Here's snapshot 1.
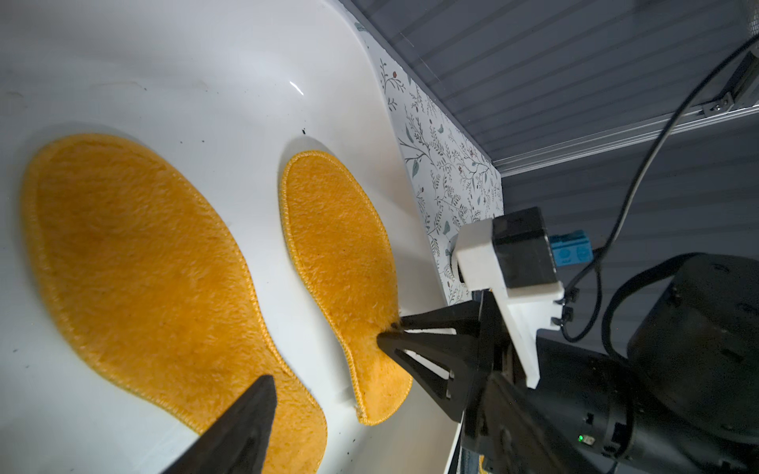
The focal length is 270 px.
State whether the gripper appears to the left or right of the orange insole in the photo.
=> Right
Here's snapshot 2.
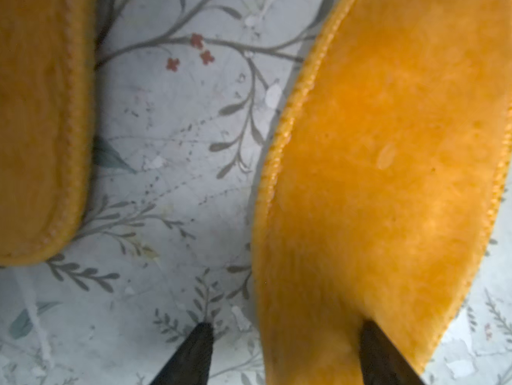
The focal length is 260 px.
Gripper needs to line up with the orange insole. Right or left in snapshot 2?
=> Right
